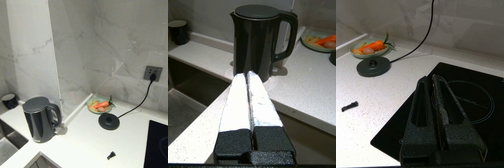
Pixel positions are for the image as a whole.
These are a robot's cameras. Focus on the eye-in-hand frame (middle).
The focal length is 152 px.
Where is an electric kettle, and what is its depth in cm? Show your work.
Location: (255, 39)
Endpoints: (233, 44), (295, 41)
Size in pixels = sqrt((295 - 233)^2 + (44 - 41)^2) = 62 px
True size: about 19.2 cm
Distance from the camera = focal length * true size / size in pixels = 152 * 19.2 / 62 = 47.1 cm
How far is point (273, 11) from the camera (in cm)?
43.2
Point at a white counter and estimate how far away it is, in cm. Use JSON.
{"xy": [315, 88], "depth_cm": 51.7}
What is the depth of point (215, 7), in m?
0.623
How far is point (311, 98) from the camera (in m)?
0.484
